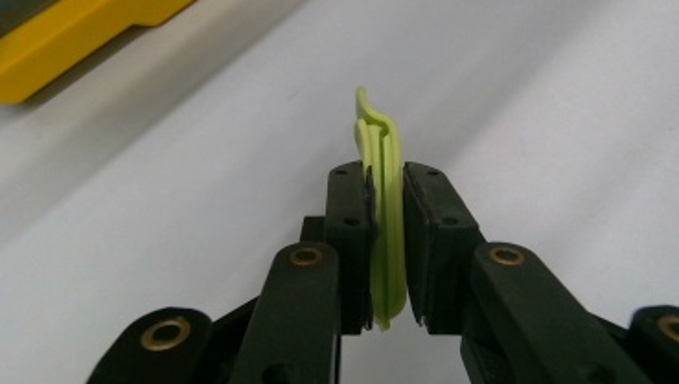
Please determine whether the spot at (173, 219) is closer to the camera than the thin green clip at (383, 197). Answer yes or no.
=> no
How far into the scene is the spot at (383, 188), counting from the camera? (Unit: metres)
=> 0.09
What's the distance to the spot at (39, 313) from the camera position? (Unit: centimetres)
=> 14
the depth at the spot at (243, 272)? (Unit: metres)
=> 0.14
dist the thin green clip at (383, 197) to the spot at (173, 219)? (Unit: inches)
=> 4
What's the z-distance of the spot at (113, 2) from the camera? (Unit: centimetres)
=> 17
